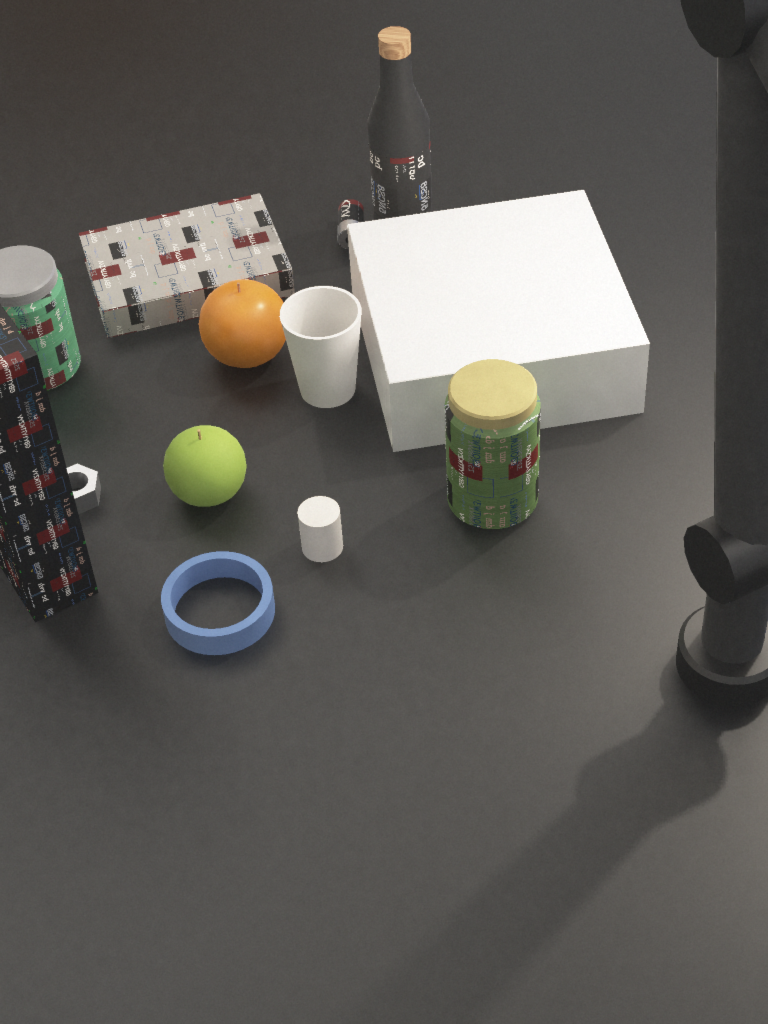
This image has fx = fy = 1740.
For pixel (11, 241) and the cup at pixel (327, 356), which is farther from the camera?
pixel (11, 241)
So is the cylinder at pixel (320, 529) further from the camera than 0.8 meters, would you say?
yep
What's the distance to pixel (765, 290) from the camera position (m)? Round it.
1.1
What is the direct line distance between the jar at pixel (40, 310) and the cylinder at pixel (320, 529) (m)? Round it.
0.3
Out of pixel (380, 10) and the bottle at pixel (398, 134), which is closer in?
bottle at pixel (398, 134)
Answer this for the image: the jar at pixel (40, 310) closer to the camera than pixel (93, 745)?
nope
